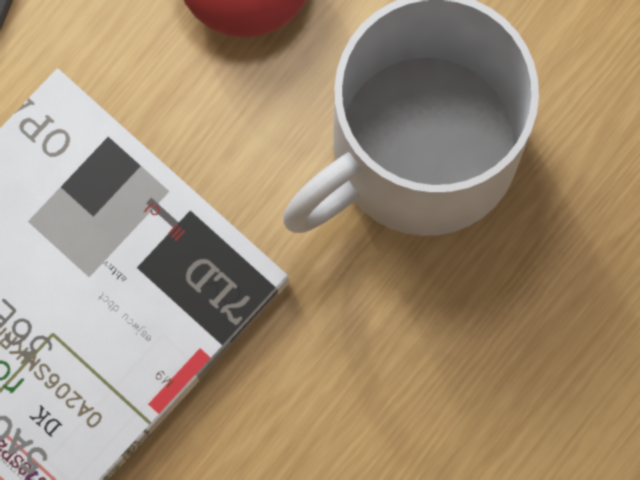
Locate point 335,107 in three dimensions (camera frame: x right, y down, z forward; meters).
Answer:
(0.006, -0.055, 1.091)

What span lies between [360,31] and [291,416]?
186 mm

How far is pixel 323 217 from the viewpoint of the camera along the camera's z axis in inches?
45.46

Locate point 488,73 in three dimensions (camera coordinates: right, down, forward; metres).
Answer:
(0.075, -0.074, 1.178)

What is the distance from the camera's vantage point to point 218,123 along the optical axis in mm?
1195

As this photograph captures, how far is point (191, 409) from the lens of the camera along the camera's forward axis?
46.19 inches

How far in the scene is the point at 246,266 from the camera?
1164 millimetres

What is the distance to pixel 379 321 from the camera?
118.0 centimetres

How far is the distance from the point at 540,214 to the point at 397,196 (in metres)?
0.105

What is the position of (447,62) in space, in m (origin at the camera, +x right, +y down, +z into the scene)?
(0.058, -0.080, 1.195)

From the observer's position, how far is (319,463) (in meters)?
1.169

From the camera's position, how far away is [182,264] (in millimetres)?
1164

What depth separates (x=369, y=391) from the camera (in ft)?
3.854

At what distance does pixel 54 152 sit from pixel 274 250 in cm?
10.7

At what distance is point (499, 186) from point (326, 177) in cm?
8.2

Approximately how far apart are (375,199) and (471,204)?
0.139ft

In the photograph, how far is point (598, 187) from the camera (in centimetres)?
119.0

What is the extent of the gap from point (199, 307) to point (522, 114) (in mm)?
165
